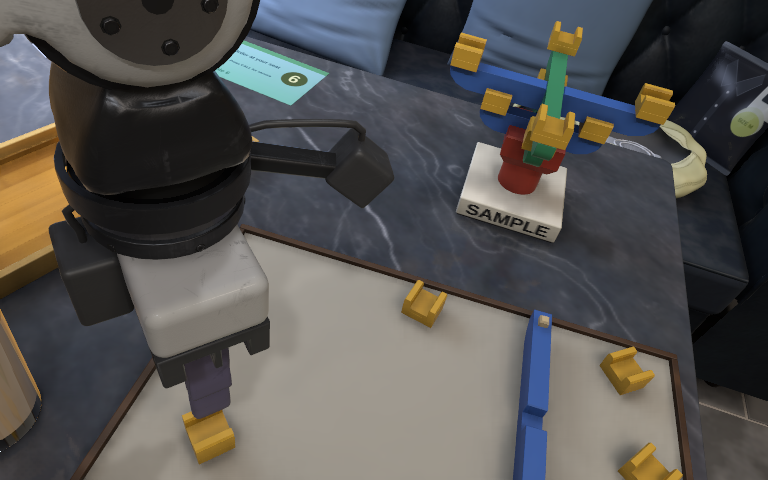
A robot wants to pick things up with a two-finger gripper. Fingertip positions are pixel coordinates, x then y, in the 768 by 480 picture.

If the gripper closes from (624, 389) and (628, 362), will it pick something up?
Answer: No

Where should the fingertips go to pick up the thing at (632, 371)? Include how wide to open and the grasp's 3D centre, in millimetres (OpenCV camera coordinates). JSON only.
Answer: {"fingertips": [[601, 381], [645, 367]], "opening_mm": 49, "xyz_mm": [206, 115, 474]}

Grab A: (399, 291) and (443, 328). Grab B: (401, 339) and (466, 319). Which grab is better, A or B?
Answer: A

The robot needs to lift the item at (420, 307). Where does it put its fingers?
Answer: [[397, 294], [449, 321]]

